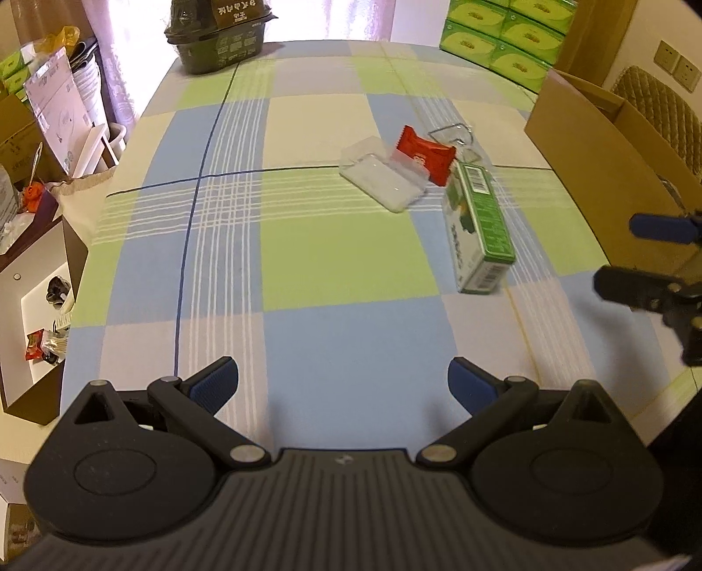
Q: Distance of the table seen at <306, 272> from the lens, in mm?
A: 275 millimeters.
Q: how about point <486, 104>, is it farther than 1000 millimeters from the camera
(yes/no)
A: No.
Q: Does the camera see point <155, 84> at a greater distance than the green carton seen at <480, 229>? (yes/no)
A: Yes.
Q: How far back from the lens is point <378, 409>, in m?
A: 0.219 meters.
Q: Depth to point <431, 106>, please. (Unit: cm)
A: 44.3 centimeters.
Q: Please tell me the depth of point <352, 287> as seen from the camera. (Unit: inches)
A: 10.6 inches.
